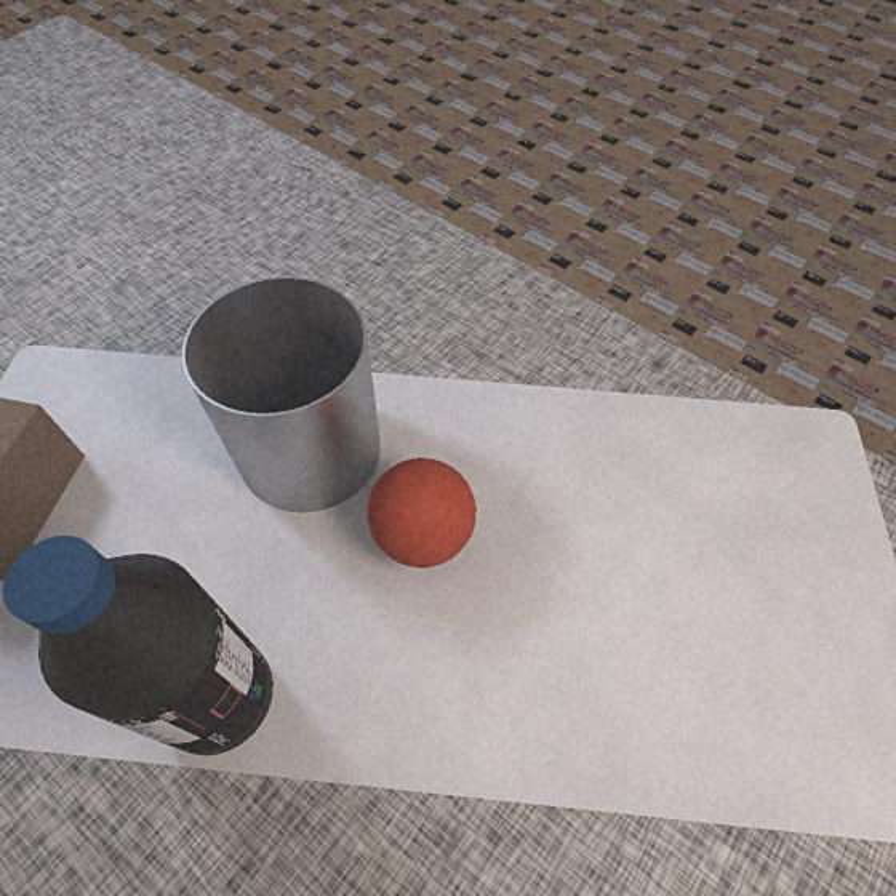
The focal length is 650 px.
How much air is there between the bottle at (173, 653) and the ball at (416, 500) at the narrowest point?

8.8 cm

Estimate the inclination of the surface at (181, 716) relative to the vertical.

0 deg

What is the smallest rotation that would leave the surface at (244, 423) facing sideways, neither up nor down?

0 deg

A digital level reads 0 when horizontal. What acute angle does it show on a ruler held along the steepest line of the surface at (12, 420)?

0 deg

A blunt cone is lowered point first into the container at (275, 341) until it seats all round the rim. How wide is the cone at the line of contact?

9.8 cm

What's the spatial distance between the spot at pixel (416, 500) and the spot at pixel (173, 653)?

15.4 cm

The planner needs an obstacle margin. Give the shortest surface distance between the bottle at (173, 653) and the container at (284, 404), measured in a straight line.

8.6 cm

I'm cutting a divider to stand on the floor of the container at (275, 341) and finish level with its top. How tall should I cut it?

11.2 cm

